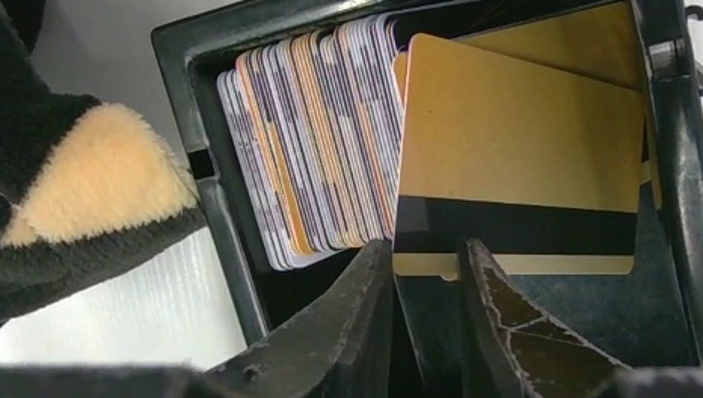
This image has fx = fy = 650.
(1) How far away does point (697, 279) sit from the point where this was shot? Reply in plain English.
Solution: Somewhere near 13.6 centimeters.
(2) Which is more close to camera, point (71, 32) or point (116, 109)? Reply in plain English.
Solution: Point (116, 109), it seems.
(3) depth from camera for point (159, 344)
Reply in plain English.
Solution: The depth is 30.1 centimeters.
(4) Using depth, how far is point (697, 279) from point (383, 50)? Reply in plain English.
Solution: About 8.7 centimeters apart.
